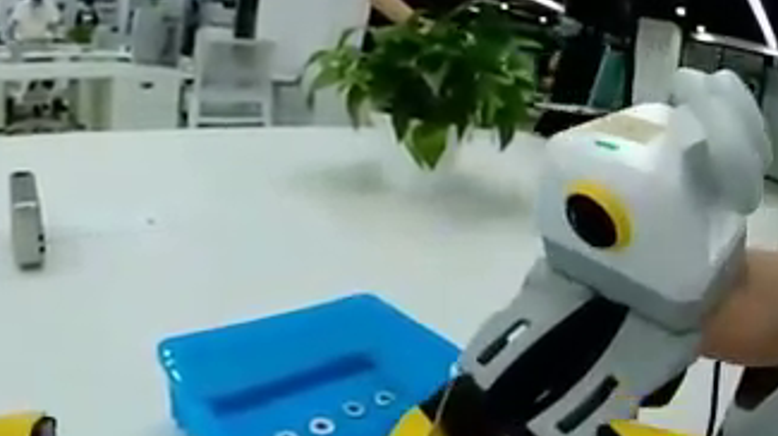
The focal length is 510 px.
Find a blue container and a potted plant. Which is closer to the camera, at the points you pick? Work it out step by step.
Blue container: pixel (290, 401), depth: about 31.0 cm
Potted plant: pixel (444, 77), depth: about 70.7 cm
Comparison: 31.0 < 70.7
Answer: blue container
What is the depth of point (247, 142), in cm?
108.4
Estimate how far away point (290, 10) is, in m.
3.462
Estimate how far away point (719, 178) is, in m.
0.121
